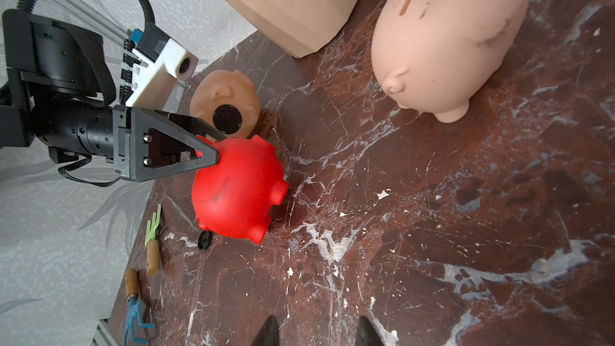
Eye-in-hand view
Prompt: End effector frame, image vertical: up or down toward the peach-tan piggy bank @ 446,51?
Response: Up

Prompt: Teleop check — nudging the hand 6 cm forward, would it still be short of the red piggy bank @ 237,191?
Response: Yes

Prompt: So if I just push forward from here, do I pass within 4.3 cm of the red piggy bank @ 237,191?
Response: No

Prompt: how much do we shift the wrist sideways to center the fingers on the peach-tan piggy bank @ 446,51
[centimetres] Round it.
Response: Right by 9 cm

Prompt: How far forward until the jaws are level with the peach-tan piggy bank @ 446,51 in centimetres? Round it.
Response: About 12 cm

